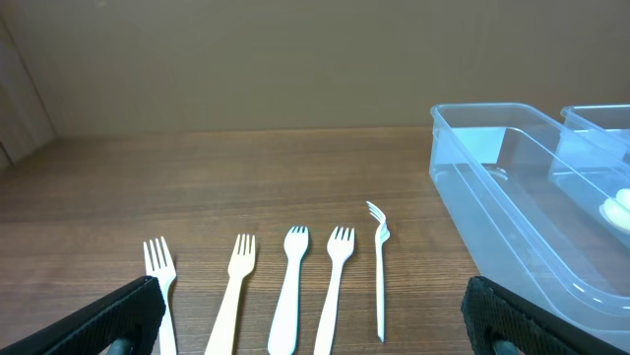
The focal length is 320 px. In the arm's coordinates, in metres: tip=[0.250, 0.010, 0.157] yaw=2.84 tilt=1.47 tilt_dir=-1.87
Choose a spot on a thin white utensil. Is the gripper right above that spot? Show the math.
Thin white utensil: pixel (283, 334)
Going straight down, the gripper lands: below the image
Offset right in the image: about -0.031 m
Offset up in the image: about 0.091 m
Image right, in the arm's axes = (cos(yaw), sin(yaw)) = (cos(2.84), sin(2.84)) = (-0.955, 0.297)
Image up, in the arm's axes = (-sin(yaw), cos(yaw)) = (-0.297, -0.955)
Move = offset right * image right + offset up * image up = -0.031 * (-0.955, 0.297) + 0.091 * (-0.297, -0.955) = (0.003, -0.096) m
Target = tip + move = (0.250, 0.010) + (0.003, -0.096) = (0.253, -0.086) m
Distance to move = sqrt(0.003^2 + (-0.096)^2) = 0.096 m
Lined up (within 0.02 m)? 0.096 >= 0.02, so no
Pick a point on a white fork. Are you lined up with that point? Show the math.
White fork: pixel (164, 269)
Going straight down, the gripper lands: below the image
Offset right in the image: about -0.159 m
Offset up in the image: about 0.164 m
Image right, in the arm's axes = (cos(yaw), sin(yaw)) = (cos(2.84), sin(2.84)) = (-0.955, 0.297)
Image up, in the arm's axes = (-sin(yaw), cos(yaw)) = (-0.297, -0.955)
Move = offset right * image right + offset up * image up = -0.159 * (-0.955, 0.297) + 0.164 * (-0.297, -0.955) = (0.103, -0.204) m
Target = tip + move = (0.250, 0.010) + (0.103, -0.204) = (0.353, -0.194) m
Distance to move = sqrt(0.103^2 + (-0.204)^2) = 0.229 m
Lined up (within 0.02 m)? 0.229 >= 0.02, so no
